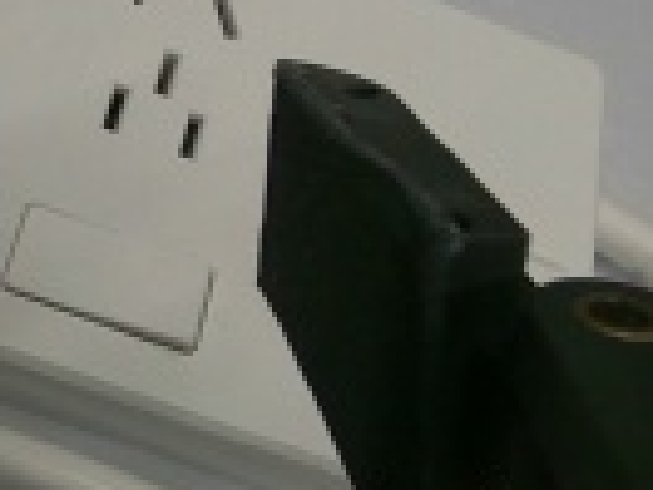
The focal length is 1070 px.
pixel 190,403 camera range ... 0.155 m.
pixel 234,284 camera depth ... 0.163 m.
line length pixel 244,230 to pixel 131,289 ... 0.021 m.
